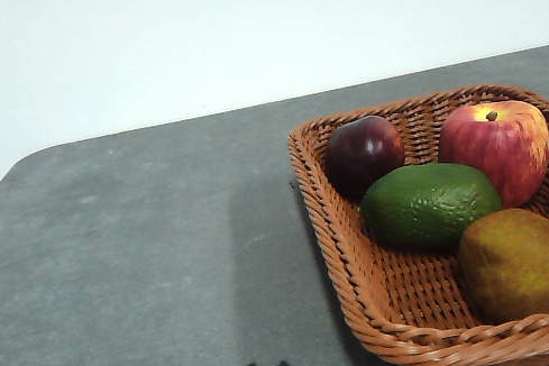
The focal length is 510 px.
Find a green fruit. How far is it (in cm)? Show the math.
Position in the image: (421, 204)
Edge pixels: (360, 206), (501, 206)
Size in pixels = 501 − 360 = 141 px
Physical size ≈ 8.5 cm
Distance = focal length × physical size ÷ size in pixels = 510 × 8.5 ÷ 141 = 30.7 cm
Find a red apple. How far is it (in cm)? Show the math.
Position in the image: (501, 137)
Edge pixels: (454, 110), (544, 175)
Size in pixels = √((544 − 454)² + (175 − 110)²) = 111 px
Physical size ≈ 7.3 cm
Distance = focal length × physical size ÷ size in pixels = 510 × 7.3 ÷ 111 = 33.5 cm
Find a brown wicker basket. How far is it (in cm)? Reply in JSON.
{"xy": [403, 305], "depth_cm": 29.8}
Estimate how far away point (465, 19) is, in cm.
68.0
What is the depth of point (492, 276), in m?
0.255
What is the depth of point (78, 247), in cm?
45.0
